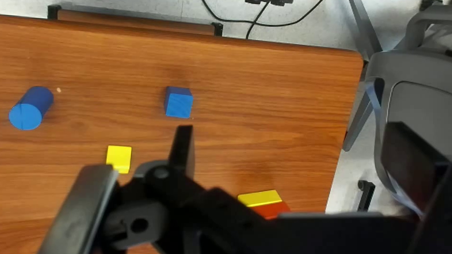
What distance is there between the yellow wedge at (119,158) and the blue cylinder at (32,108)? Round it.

About 5 in.

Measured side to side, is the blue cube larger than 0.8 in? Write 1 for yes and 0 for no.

1

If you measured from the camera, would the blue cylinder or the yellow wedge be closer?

The blue cylinder.

